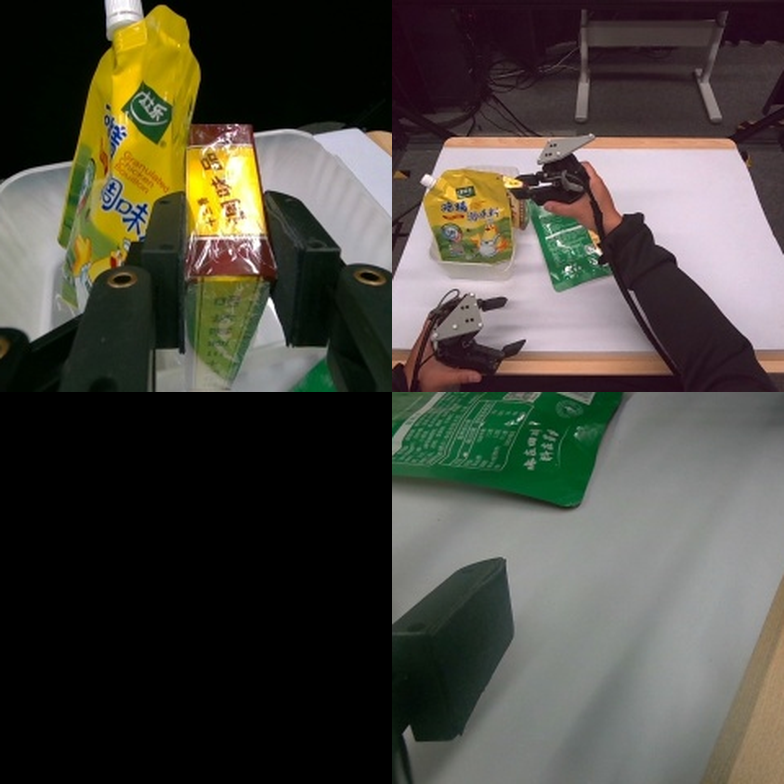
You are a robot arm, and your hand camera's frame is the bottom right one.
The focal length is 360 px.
What distance separates the green pouch seen at 468,441 from the camera?
a) 18.4 inches b) 8.8 inches c) 4.2 inches
b
Does the gap between the lens and the spot at pixel 450,662 exceed 1 inch?
a) Yes b) No
a
Relative to the camera, is the spot at pixel 774,471 nearer than the spot at pixel 534,768?
a) No b) Yes
a
Distance of the spot at pixel 517,531 from the lens?
a) 3.9 inches b) 1.1 inches c) 7.4 inches d) 2.0 inches
c
